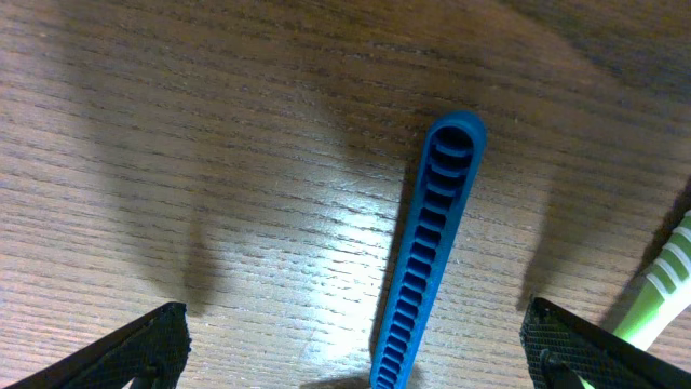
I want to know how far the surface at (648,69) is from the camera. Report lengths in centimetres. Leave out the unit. 6.8
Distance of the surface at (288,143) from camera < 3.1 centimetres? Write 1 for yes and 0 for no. 0
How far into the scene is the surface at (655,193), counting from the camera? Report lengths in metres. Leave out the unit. 0.082
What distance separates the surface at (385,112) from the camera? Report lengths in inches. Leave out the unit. 2.9
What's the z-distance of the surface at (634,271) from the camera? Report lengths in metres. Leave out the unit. 0.093
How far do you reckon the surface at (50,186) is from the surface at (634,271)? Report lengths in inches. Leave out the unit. 5.9
